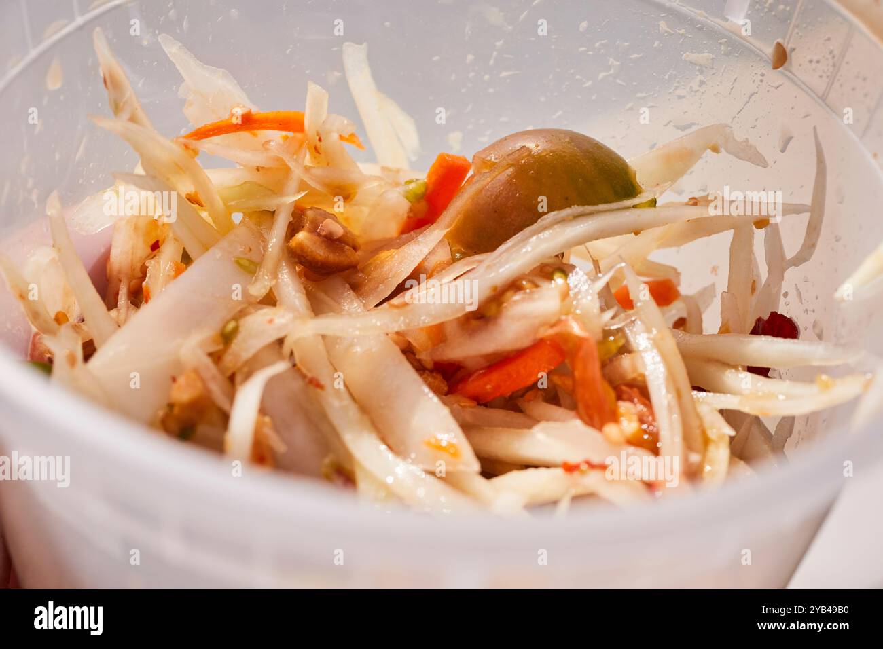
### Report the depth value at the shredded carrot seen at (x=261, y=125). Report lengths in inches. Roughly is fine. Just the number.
8

